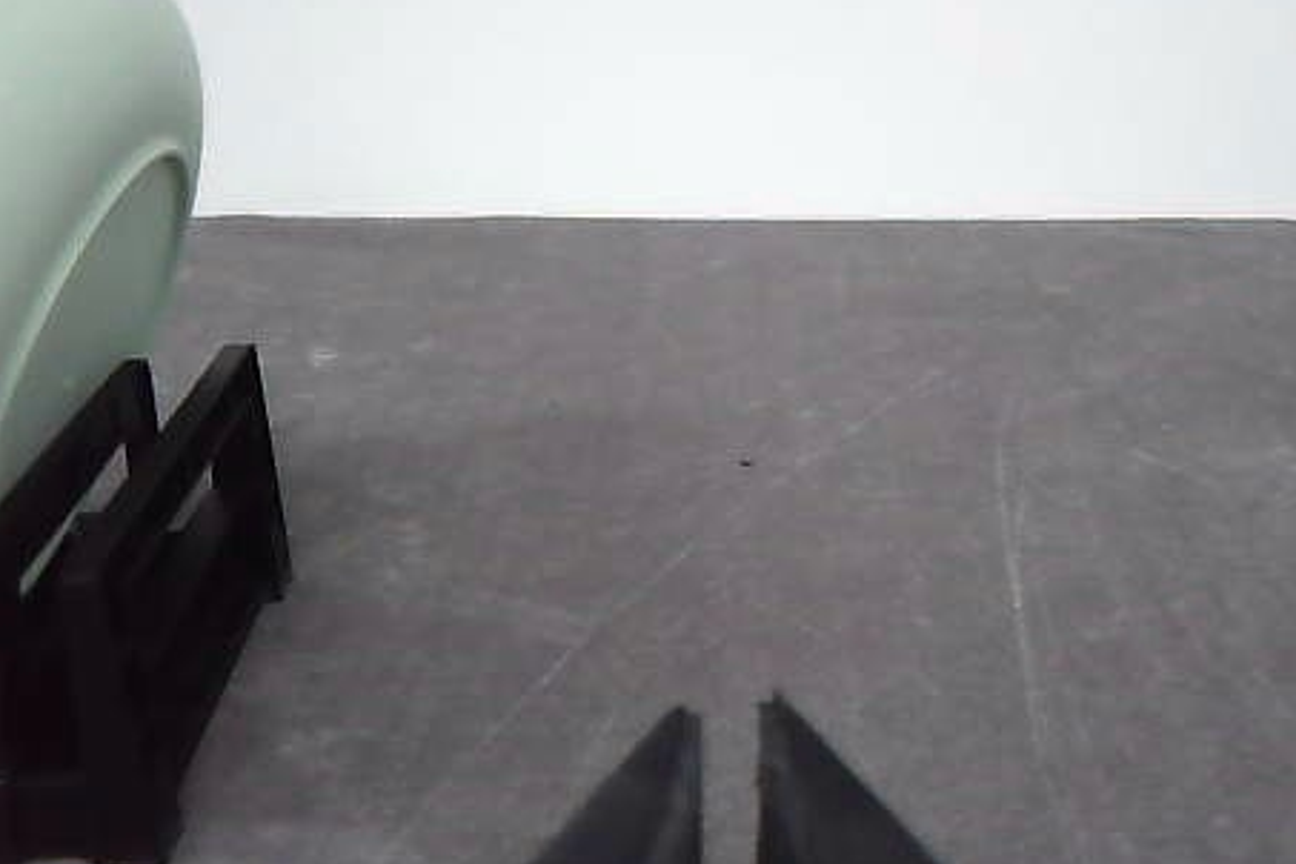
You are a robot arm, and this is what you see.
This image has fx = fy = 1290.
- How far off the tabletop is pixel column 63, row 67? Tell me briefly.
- It's 171mm up.
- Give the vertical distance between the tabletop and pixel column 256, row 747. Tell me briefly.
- Its height is 0mm.
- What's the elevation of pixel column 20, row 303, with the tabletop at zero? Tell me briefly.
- It's 133mm up.
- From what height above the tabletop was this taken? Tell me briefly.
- It's 223mm up.
